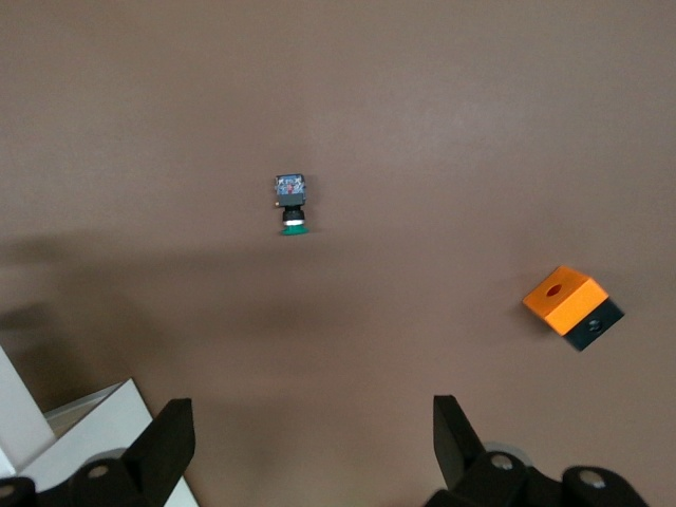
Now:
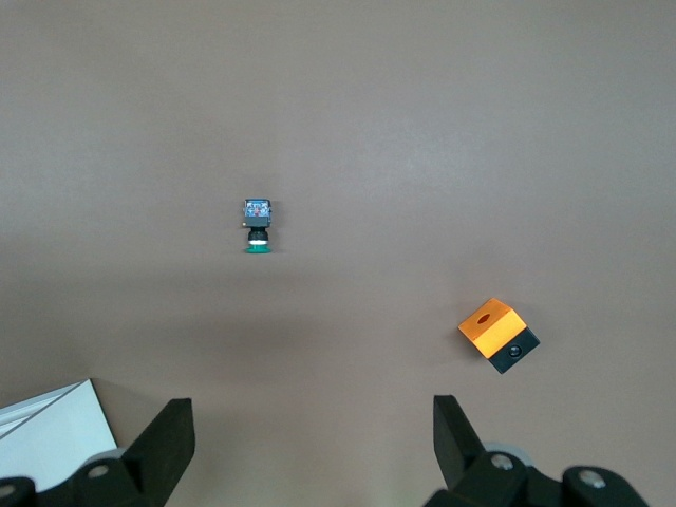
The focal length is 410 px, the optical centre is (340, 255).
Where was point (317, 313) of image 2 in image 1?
[364, 295]
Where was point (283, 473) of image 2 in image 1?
[339, 464]
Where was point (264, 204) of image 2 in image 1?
[297, 179]
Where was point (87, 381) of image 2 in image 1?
[129, 380]
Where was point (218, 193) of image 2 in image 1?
[245, 172]
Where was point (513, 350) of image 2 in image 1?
[593, 324]
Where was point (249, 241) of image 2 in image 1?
[284, 222]
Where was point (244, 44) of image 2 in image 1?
out of view
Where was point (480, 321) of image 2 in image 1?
[549, 293]
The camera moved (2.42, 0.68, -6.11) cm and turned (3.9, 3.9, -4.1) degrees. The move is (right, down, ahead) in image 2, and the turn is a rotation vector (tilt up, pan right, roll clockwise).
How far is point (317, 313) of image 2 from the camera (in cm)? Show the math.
Same point in image 1: (364, 295)
Lens distortion: small
Corrected for the turn = (364, 295) rotated by (-3.9, -3.9, 4.1) degrees = (332, 324)
Parallax in x = 332 - 317 = 15 px
Pixels from centre = 332 - 340 = -8 px
Depth = (focal length * move right - pixels from centre * move ahead) / parallax = (410 * 2.42 - (-8) * (-6.11)) / 15 = (992.2 - 48.88) / 15 = 943.32 / 15 = 62.9 cm
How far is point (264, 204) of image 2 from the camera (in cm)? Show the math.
Same point in image 1: (297, 179)
Lens distortion: small
Corrected for the turn = (297, 179) rotated by (-3.9, -3.9, 4.1) degrees = (274, 203)
Parallax in x = 274 - 264 = 10 px
Pixels from centre = 274 - 340 = -66 px
Depth = (focal length * move right - pixels from centre * move ahead) / parallax = (410 * 2.42 - (-66) * (-6.11)) / 10 = (992.2 - 403.26) / 10 = 588.94 / 10 = 58.9 cm
